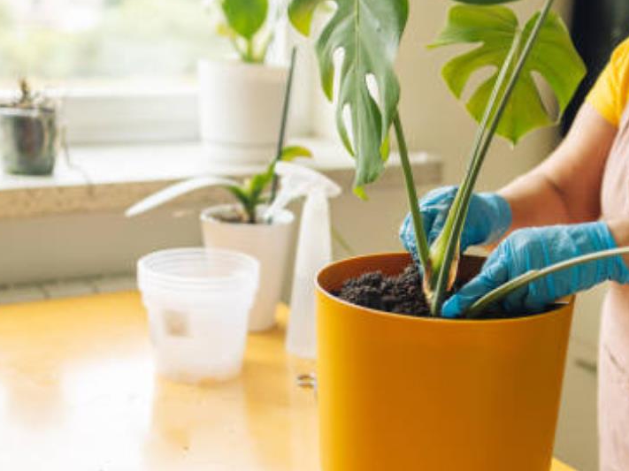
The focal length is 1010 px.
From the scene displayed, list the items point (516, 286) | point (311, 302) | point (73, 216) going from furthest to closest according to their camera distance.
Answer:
point (73, 216) > point (311, 302) > point (516, 286)

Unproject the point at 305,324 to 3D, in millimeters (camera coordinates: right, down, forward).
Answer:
(-12, 126, 1432)

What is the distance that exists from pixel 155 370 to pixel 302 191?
0.33 meters

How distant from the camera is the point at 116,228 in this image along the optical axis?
72.3 inches

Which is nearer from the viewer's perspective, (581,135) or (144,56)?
(581,135)

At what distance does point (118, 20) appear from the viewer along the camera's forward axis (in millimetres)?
2031

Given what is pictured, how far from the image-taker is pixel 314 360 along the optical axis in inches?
56.4

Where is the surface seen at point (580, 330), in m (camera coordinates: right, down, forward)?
(0.55, 0.20, 2.07)

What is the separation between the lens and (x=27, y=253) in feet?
5.82

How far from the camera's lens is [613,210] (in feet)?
4.48

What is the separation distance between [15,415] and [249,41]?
2.74ft

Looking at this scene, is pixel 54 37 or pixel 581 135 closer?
pixel 581 135

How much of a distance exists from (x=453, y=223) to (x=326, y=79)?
0.54 feet

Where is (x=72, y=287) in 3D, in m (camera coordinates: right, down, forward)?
(-0.41, 0.09, 1.77)

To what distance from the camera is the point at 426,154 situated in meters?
2.00

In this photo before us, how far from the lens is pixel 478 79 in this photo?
199 centimetres

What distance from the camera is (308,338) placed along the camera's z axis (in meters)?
1.44

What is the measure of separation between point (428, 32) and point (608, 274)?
1101 millimetres

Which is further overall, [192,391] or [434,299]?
[192,391]

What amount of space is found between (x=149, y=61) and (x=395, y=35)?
4.73ft

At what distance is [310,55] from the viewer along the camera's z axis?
2130 millimetres

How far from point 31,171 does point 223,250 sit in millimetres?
437

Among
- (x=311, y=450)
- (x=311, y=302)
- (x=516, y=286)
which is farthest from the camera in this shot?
(x=311, y=302)
